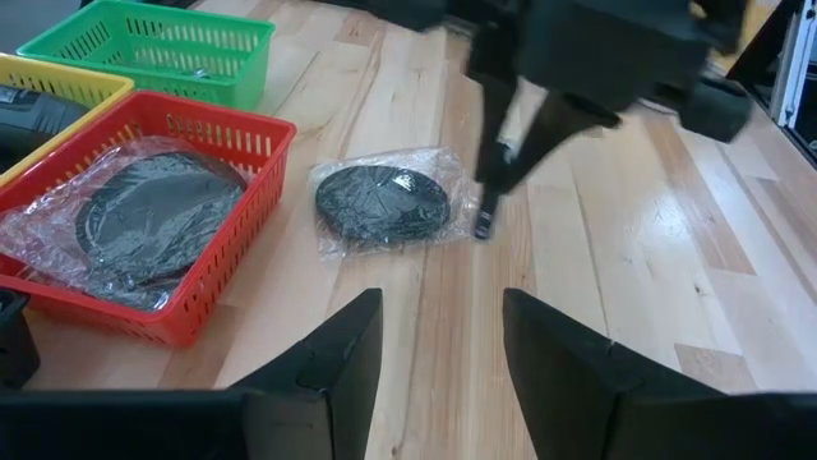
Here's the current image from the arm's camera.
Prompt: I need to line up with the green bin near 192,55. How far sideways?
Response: 21.7 centimetres to the left.

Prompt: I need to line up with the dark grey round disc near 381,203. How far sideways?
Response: 3.3 centimetres to the left.

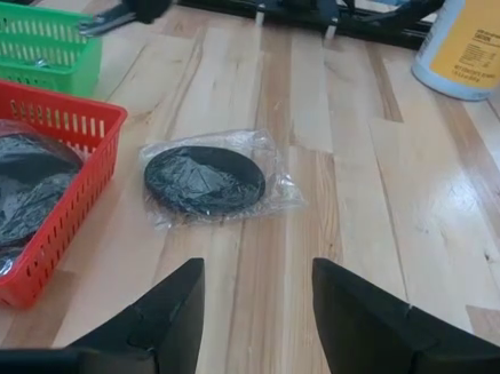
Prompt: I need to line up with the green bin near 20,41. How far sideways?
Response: 23.0 centimetres to the left.

